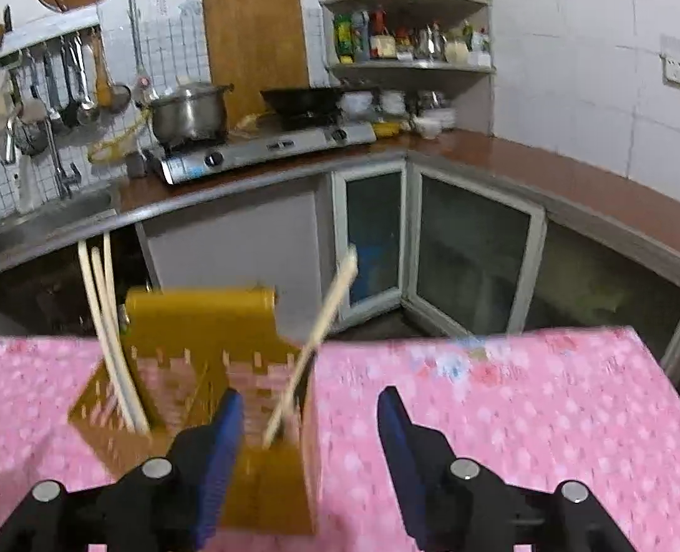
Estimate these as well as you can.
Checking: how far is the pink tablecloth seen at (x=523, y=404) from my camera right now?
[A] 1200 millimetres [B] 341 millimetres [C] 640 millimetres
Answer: [B] 341 millimetres
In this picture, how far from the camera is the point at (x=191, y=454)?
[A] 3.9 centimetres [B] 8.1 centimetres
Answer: [B] 8.1 centimetres
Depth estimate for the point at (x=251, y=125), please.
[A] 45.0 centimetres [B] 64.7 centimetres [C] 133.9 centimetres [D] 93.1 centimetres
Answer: [C] 133.9 centimetres
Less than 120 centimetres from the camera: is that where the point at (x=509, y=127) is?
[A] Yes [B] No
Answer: [B] No
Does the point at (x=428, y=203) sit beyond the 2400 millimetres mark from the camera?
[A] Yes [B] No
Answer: [B] No
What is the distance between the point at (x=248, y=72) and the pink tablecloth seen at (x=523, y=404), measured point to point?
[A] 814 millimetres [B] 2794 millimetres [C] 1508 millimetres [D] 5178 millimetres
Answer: [C] 1508 millimetres
